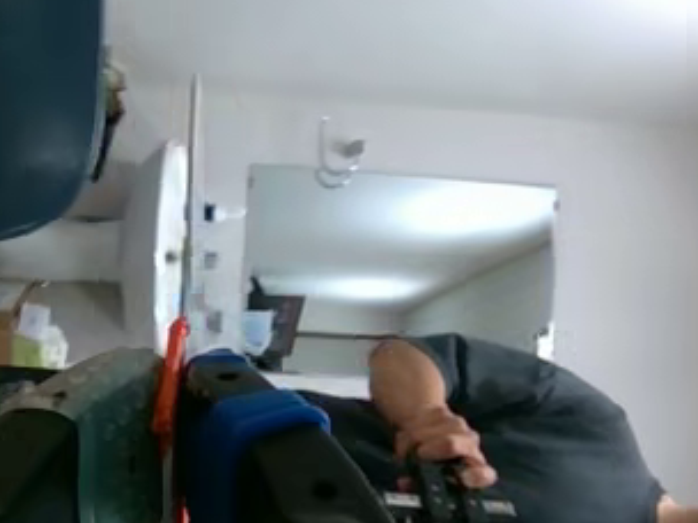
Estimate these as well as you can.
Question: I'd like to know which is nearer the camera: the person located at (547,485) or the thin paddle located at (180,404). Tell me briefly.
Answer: The thin paddle is closest.

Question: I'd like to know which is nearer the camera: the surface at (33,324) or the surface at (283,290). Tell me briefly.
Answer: The surface at (33,324) is closest.

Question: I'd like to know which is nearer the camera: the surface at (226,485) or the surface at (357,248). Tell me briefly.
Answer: The surface at (226,485) is closest.

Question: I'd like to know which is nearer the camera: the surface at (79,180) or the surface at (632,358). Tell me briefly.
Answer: The surface at (79,180) is closest.

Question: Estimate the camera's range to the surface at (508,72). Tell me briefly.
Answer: Roughly 2.67 m.

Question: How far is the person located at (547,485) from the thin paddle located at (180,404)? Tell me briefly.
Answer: roughly 1.06 m

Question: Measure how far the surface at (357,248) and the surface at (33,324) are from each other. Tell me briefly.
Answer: roughly 1.16 m

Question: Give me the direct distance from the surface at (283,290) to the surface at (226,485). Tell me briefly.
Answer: That's roughly 3.00 m.

